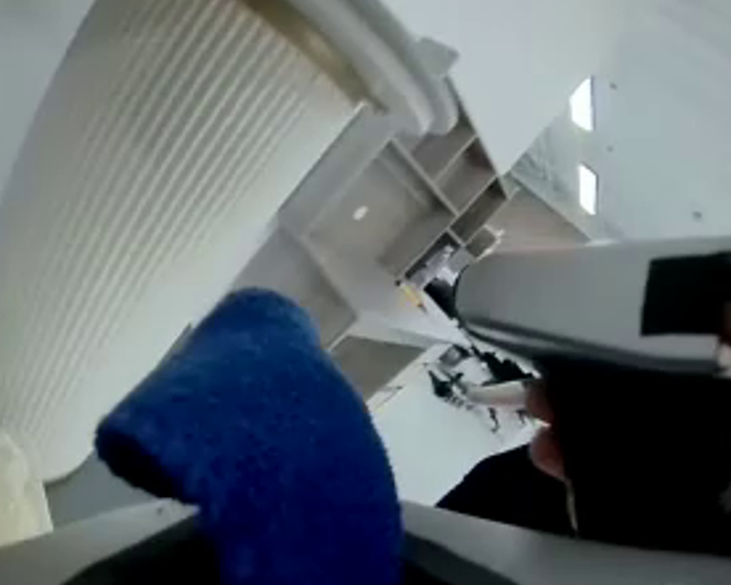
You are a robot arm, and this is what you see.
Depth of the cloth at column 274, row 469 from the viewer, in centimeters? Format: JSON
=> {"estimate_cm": 8.0}
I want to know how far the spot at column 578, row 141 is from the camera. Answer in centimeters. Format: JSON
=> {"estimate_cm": 342.1}
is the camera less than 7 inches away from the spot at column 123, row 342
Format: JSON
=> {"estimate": false}
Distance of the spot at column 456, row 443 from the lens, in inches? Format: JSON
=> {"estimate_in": 110.6}
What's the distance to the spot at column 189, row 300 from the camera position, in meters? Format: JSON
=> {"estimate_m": 0.407}
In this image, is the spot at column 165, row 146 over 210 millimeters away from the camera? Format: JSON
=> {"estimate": true}
